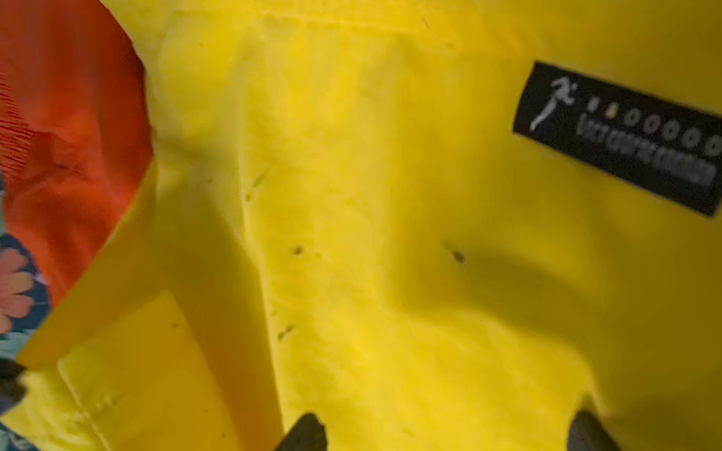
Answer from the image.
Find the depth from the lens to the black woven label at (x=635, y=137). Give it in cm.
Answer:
The black woven label at (x=635, y=137) has a depth from the camera of 6.8 cm.
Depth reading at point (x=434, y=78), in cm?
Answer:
Looking through the camera, point (x=434, y=78) is about 9.9 cm away.
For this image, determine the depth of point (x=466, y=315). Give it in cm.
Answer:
From the lens, point (x=466, y=315) is about 10.5 cm away.
